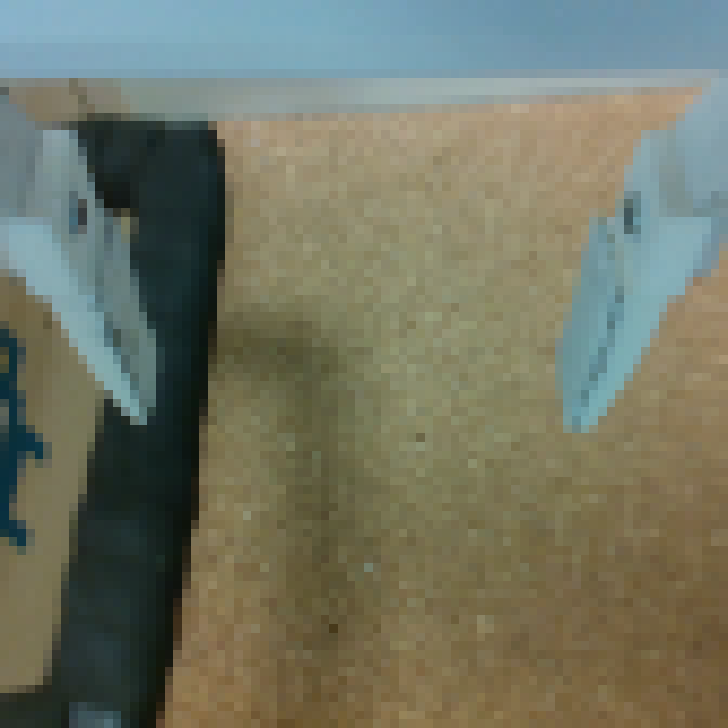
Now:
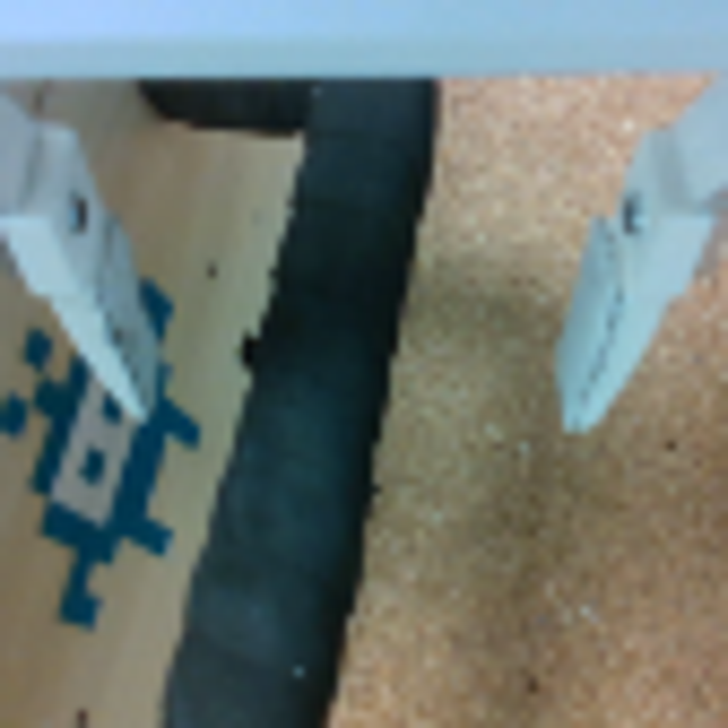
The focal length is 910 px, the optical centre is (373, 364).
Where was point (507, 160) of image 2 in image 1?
[285, 232]
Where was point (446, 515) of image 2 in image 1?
[255, 510]
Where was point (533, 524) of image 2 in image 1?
[324, 509]
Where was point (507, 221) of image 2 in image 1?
[288, 279]
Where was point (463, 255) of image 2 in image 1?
[256, 307]
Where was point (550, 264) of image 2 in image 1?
[324, 310]
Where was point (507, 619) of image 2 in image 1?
[308, 583]
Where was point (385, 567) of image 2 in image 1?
[209, 558]
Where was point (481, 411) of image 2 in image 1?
[278, 427]
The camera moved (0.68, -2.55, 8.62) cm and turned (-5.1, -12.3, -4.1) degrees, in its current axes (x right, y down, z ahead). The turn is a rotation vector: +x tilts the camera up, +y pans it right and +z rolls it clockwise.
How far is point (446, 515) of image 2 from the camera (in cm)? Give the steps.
Match in image 1: (255, 510)
Lens distortion: small
Without the rotation = (255, 510) rotated by (5.1, 12.3, 4.1) degrees = (444, 425)
Parallax in y = 425 - 515 = -90 px
Pixels from centre = 425 - 364 = 61 px
Depth = (focal length * move down - pixels from centre * move ahead) / parallax = (910 * (-2.55) - 61 * 8.62) / (-90) = (-2320.5 - 525.82) / (-90) = -2846.32 / (-90) = 31.6 cm
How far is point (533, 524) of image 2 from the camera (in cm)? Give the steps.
Match in image 1: (324, 509)
Lens distortion: small
Without the rotation = (324, 509) rotated by (5.1, 12.3, 4.1) degrees = (513, 431)
Parallax in y = 431 - 524 = -93 px
Pixels from centre = 431 - 364 = 67 px
Depth = (focal length * move down - pixels from centre * move ahead) / parallax = (910 * (-2.55) - 67 * 8.62) / (-93) = (-2320.5 - 577.54) / (-93) = -2898.04 / (-93) = 31.2 cm
